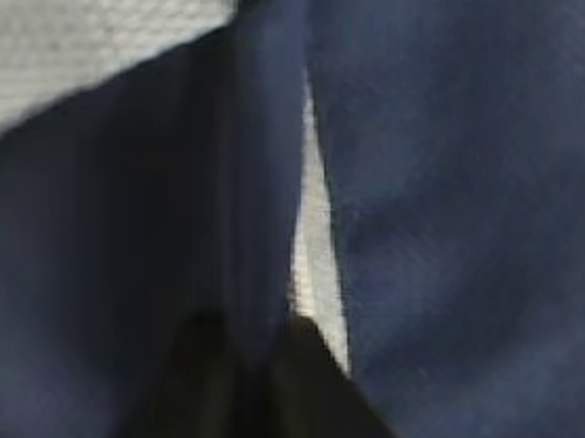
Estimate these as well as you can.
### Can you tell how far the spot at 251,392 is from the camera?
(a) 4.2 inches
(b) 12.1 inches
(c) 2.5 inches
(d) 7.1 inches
a

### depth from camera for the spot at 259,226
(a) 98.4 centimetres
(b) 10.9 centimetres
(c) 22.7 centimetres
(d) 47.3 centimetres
b

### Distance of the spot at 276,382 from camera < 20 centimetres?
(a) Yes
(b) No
a

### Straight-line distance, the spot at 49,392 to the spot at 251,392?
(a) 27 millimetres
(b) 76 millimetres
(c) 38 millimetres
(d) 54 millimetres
c

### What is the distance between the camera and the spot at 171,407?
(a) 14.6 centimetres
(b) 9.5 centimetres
b

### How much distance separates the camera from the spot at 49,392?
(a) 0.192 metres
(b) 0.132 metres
b

